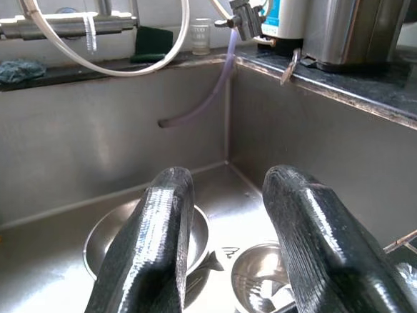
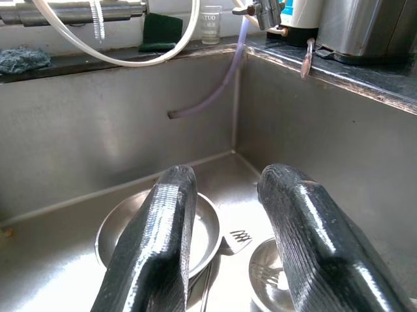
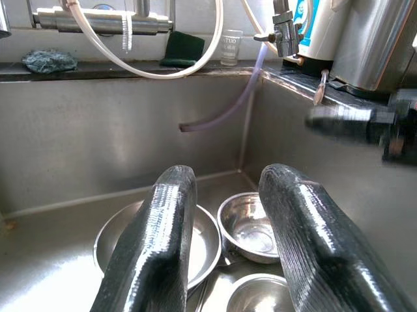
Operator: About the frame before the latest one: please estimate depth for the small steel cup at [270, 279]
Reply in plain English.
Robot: 0.343 m from the camera.
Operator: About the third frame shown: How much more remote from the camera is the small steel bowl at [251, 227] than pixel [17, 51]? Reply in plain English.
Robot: It's 0.099 m farther away.
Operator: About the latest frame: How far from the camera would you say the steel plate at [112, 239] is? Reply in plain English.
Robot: Its depth is about 0.392 m.
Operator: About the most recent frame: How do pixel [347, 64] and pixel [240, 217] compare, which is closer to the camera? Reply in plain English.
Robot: Pixel [347, 64], by the look of it.
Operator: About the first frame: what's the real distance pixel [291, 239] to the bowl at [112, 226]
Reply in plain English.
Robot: Estimated: 0.427 m.
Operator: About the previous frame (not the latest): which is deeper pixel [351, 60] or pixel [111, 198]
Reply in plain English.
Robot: Pixel [111, 198], by depth.
